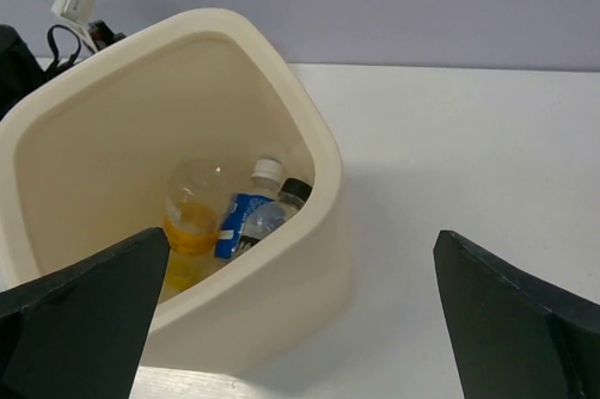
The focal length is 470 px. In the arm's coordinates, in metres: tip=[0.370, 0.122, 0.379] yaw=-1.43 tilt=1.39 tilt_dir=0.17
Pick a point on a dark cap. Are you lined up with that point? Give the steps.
Dark cap: at (294, 186)
Where the gripper would land if it went straight down: (369, 379)
Error right in the picture ≈ -0.057 m
Error up in the picture ≈ 0.156 m
Picture right, in the arm's axes = (cos(yaw), sin(yaw)) = (cos(-1.43), sin(-1.43)) = (0.140, -0.990)
Picture up, in the arm's axes = (-sin(yaw), cos(yaw)) = (0.990, 0.140)
Move = error right × picture right + error up × picture up = -0.057 × (0.140, -0.990) + 0.156 × (0.990, 0.140) = (0.146, 0.078) m
New position = tip + move = (0.370, 0.122) + (0.146, 0.078) = (0.516, 0.200) m
Distance to move = √(0.146² + 0.078²) = 0.166 m
Lined up (within 0.02 m)? 0.166 ≥ 0.02, so no
